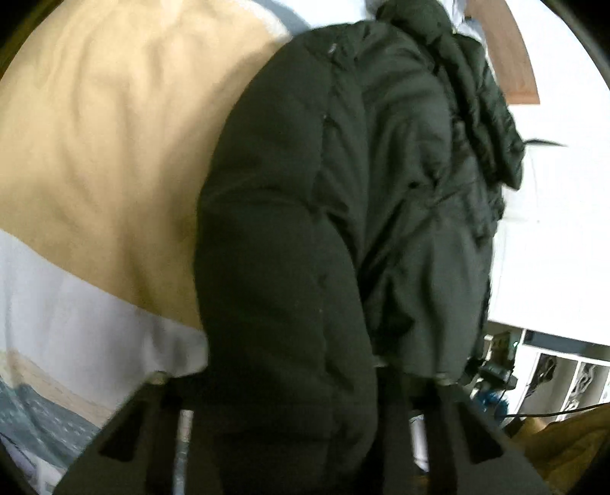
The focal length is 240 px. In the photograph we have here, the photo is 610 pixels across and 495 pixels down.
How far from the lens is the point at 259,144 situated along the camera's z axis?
0.077 metres

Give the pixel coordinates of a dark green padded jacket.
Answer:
(343, 198)

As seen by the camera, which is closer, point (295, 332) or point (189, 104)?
point (295, 332)

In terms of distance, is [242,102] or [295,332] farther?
[242,102]

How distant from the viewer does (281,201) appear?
76mm

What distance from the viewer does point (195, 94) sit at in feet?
0.288

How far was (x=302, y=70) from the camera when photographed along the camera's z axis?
0.269 ft

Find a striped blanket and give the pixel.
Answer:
[95,160]

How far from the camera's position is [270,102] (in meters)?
0.079

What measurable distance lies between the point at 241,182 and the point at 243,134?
0.071 ft

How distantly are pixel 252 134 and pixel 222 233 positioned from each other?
3.9 centimetres

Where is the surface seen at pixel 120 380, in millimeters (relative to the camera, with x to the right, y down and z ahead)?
(-107, 74, 93)

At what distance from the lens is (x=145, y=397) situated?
0.058 meters

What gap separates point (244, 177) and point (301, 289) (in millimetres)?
42

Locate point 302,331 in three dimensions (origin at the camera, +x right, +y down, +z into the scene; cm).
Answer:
(0.0, 2.1, 6.4)

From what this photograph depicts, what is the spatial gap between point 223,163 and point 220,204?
0.018m

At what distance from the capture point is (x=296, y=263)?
0.233 feet

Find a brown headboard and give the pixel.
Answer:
(511, 65)

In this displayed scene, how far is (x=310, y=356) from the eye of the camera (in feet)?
0.199
